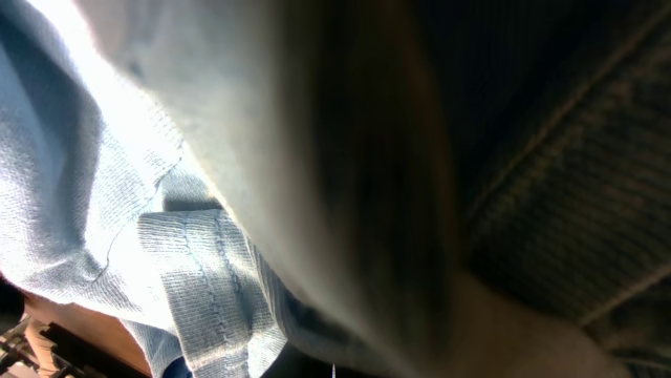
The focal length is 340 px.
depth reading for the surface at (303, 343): 6.4 cm.
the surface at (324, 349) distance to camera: 6.3 cm.
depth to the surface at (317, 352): 6.2 cm.
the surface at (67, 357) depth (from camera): 45.4 cm.
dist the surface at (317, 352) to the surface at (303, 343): 0.4 cm.
